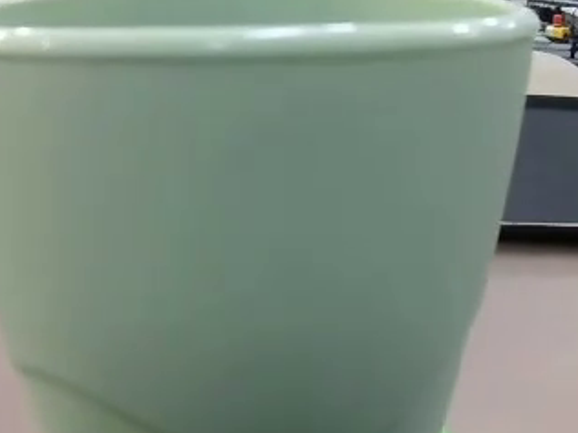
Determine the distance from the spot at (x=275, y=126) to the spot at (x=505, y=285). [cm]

31.0 centimetres

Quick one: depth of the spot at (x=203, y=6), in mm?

113 millimetres

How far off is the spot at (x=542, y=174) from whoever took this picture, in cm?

48.2 centimetres

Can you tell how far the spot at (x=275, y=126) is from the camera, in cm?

5.3 centimetres

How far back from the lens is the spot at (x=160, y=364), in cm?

6.5 centimetres

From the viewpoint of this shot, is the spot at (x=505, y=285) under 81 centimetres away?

yes

